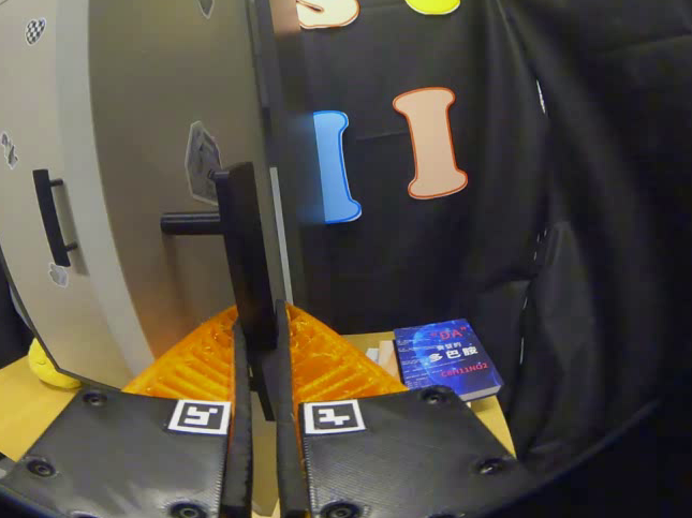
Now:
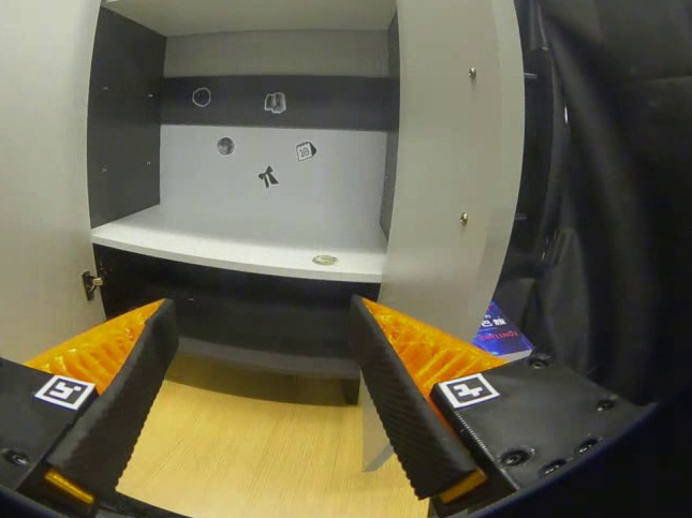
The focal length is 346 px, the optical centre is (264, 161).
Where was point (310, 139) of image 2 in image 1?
hidden
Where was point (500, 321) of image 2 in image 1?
[474, 348]
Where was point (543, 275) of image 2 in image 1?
[537, 276]
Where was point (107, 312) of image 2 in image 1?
hidden
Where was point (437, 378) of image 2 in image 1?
on the gripper
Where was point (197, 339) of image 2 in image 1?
hidden
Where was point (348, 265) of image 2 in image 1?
hidden
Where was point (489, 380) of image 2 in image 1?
on the gripper
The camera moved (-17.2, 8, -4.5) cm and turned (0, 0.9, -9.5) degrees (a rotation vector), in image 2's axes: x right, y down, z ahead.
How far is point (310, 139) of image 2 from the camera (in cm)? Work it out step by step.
Same point in image 1: hidden, so can't triangulate
Depth by eye ≈ 67.4 cm
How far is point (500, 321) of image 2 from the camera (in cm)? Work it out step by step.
Same point in image 1: (474, 348)
Lens distortion: too large to triangulate
Depth by eye ≈ 51.7 cm
